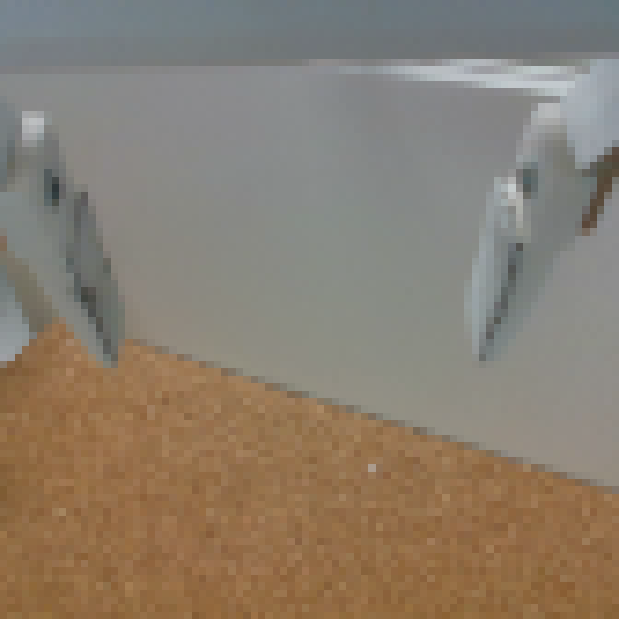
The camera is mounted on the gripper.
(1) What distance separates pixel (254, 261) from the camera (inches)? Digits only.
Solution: 18.5
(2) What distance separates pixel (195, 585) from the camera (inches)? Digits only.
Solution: 16.7
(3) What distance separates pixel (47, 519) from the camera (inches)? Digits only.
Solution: 18.3
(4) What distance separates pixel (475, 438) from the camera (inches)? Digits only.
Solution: 18.7
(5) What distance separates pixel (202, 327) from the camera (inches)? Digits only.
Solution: 21.1
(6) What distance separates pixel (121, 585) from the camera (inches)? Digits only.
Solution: 16.9
